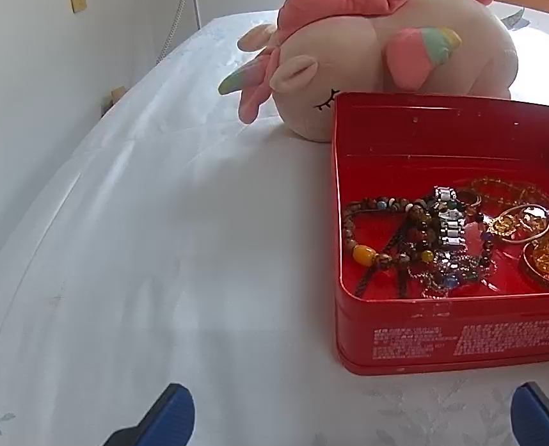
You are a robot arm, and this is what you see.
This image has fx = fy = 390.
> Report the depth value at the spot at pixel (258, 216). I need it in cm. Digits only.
32.3
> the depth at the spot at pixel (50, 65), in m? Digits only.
1.067
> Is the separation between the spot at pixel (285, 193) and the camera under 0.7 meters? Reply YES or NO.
YES
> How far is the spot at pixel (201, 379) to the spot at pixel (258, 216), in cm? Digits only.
14.5
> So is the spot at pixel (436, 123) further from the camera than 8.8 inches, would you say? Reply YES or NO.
YES
